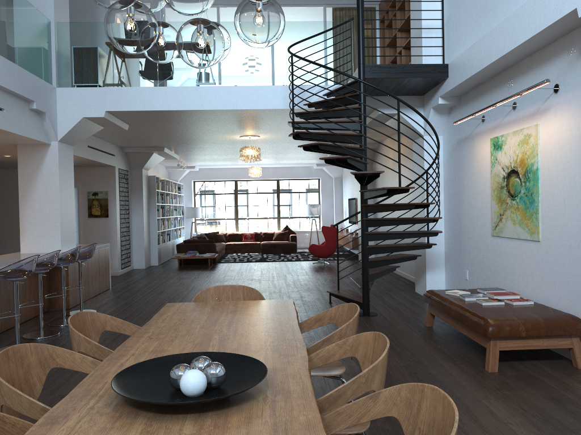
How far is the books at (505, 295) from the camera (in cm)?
537.7
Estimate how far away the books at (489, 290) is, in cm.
569.7
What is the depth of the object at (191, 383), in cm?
186.6
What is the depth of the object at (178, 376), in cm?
194.9
